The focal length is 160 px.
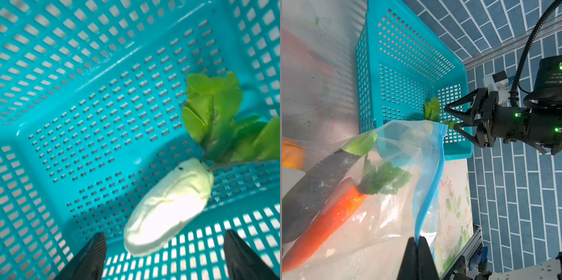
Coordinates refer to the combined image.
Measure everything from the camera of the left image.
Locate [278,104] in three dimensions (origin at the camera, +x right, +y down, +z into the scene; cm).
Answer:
(11.7, -2.8, 12.4)

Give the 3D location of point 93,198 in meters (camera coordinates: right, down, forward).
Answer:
(-0.061, 0.075, 0.231)

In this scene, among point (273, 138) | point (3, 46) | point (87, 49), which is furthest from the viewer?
point (87, 49)

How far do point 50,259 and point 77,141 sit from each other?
0.14 m

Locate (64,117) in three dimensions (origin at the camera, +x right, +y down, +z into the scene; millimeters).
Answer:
(-91, -26, 222)

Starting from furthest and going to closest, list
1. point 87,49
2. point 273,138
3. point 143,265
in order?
point 143,265, point 87,49, point 273,138

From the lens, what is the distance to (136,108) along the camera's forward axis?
0.19m

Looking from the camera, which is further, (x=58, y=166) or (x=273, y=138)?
(x=58, y=166)

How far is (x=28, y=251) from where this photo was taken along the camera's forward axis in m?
0.21

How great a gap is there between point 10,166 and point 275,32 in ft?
1.00

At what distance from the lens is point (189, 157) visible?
0.591 ft

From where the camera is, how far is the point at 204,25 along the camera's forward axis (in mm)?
152

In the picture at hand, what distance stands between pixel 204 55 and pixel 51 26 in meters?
0.13

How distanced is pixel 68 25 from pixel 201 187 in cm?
16.5

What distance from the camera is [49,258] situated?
22.0 cm

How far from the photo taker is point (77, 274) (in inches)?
2.65

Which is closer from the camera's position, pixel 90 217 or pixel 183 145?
pixel 183 145

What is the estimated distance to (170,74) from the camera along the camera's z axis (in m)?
0.17

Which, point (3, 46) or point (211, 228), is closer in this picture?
point (3, 46)

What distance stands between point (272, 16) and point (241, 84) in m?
0.06

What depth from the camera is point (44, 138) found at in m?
0.24

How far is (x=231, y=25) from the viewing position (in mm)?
143

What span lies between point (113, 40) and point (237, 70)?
0.12 metres
